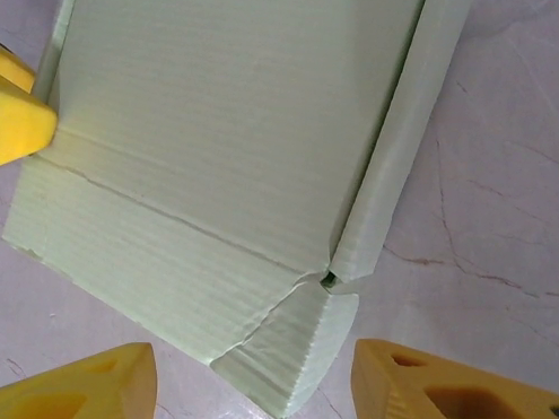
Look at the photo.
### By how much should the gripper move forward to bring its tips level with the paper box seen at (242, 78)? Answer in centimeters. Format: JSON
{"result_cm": 7.9}

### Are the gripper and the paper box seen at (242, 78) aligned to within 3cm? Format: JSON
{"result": false}

